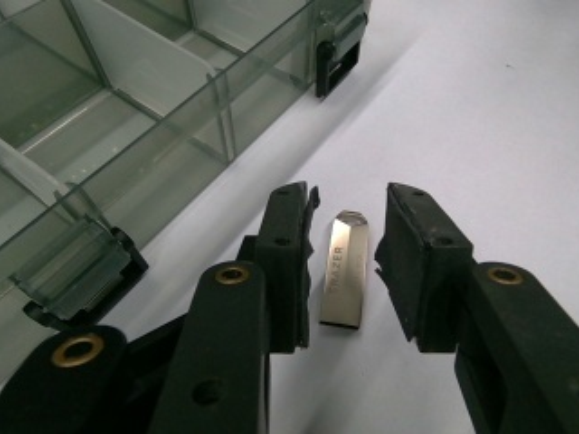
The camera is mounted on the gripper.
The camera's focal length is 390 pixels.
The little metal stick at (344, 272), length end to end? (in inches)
close to 1.5 inches
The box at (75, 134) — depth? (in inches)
Close to 5.6 inches.
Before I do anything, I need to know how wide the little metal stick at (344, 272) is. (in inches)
Probably around 0.5 inches.
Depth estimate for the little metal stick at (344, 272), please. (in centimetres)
Roughly 12.2 centimetres.
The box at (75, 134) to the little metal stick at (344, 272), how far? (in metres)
About 0.110 metres apart.
